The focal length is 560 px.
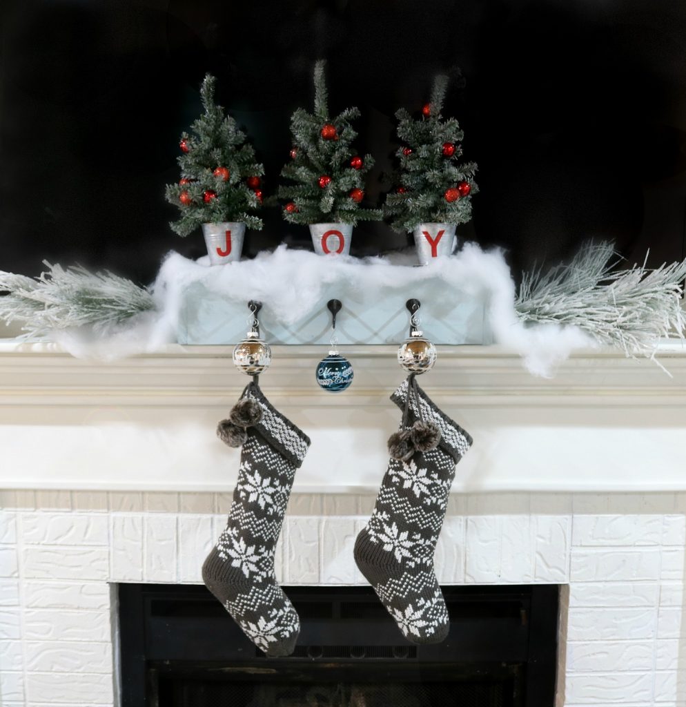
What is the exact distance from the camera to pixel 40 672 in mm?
1175

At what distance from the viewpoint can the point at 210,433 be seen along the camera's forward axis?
3.60 ft

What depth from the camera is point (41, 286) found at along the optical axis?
39.6 inches

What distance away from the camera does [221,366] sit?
1044mm

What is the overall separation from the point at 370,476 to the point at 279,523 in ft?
0.65

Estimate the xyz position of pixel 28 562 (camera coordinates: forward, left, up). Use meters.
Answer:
(1.15, 0.64, -0.42)

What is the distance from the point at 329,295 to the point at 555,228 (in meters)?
0.48

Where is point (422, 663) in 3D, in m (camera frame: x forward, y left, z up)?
(1.21, -0.17, -0.66)

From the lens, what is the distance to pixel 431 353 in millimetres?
946

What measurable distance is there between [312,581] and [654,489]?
696mm

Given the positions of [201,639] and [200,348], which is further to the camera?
[201,639]

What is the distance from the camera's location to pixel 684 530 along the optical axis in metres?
1.13

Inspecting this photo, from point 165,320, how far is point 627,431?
885mm

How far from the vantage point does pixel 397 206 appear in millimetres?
1025

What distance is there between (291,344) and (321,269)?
0.50 feet

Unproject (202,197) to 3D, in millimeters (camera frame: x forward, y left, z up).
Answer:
(983, 244, 272)

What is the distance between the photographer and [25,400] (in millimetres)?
1091

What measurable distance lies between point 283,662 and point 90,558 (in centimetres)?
46

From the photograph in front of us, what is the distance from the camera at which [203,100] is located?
101 cm

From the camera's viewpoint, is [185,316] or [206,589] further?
[206,589]

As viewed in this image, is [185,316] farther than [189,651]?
No
